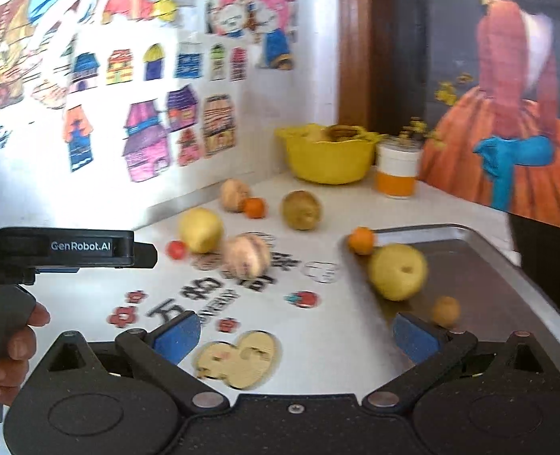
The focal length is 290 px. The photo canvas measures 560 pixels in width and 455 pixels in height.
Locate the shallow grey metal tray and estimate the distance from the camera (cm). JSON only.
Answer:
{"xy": [493, 269], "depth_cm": 29.6}

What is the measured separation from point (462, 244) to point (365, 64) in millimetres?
460

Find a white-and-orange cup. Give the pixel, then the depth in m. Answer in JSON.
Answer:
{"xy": [396, 167], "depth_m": 0.501}

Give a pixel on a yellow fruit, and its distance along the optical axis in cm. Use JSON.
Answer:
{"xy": [201, 229], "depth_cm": 33.8}

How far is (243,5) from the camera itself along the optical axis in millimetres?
430

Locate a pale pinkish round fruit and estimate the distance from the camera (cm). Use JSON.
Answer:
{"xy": [247, 254], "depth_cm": 29.6}

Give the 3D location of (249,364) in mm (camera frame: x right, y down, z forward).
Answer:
(-25, 106, 214)

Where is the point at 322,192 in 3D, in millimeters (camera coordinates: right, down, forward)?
(79, -65, 552)

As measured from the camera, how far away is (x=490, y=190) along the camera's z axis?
0.709 metres

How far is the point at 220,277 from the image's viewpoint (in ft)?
1.046

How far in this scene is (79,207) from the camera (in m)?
0.317

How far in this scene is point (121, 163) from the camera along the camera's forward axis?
13.93 inches

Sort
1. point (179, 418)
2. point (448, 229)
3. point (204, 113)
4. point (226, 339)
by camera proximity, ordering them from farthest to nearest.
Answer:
point (204, 113) > point (448, 229) > point (226, 339) > point (179, 418)

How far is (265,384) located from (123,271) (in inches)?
8.63

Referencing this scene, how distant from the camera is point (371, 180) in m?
0.616

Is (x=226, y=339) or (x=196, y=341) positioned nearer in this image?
(x=196, y=341)

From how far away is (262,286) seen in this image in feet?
1.005

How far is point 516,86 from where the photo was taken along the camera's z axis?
1.810 feet

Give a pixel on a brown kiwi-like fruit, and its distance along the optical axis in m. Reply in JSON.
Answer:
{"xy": [301, 209], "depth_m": 0.394}

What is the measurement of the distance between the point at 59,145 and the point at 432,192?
0.650 meters

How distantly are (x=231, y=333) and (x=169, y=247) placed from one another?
0.148 metres

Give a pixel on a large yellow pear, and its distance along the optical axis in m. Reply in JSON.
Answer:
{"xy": [397, 271], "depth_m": 0.248}

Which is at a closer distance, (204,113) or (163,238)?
(163,238)
